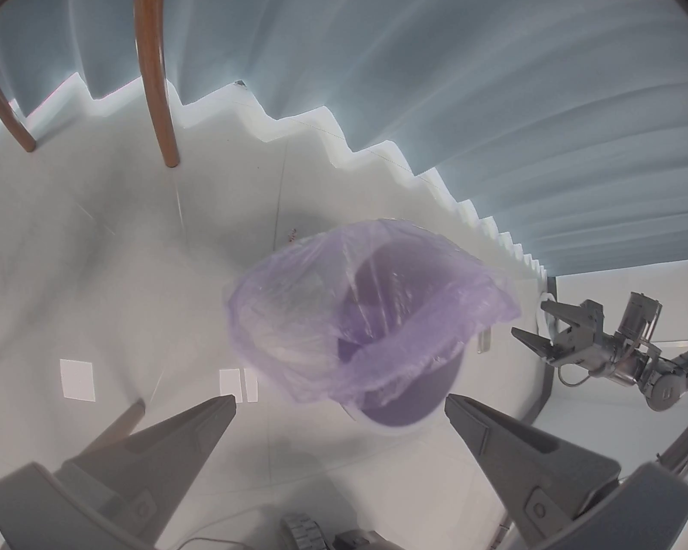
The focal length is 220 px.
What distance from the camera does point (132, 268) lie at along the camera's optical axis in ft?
0.870

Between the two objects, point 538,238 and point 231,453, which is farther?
point 538,238

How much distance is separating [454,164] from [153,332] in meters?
0.817

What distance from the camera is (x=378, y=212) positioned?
551 millimetres

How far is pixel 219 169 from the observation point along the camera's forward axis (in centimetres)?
36.0

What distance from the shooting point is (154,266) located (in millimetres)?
286

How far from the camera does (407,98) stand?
34.8cm

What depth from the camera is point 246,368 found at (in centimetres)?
34.3

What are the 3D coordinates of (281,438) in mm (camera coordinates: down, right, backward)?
(308, -118, -346)

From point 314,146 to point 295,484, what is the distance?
0.745 metres

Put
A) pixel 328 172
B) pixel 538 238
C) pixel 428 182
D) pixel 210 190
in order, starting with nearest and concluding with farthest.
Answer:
pixel 210 190 < pixel 328 172 < pixel 428 182 < pixel 538 238

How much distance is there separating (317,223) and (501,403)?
1206mm

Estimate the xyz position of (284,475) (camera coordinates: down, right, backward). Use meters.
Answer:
(0.398, -0.117, -0.330)

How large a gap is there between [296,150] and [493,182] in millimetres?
569

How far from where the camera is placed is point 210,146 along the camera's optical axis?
35.3cm

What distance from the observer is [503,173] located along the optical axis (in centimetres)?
53.5

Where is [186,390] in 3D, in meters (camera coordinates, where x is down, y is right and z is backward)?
(0.184, -0.255, -0.282)

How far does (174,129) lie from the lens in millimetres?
316

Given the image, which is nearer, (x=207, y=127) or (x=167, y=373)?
(x=167, y=373)

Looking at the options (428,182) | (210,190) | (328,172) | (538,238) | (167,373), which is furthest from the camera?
(538,238)

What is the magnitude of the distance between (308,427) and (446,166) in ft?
2.530

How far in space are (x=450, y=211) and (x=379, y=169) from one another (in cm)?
33.0

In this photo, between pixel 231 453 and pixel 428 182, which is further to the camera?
pixel 428 182
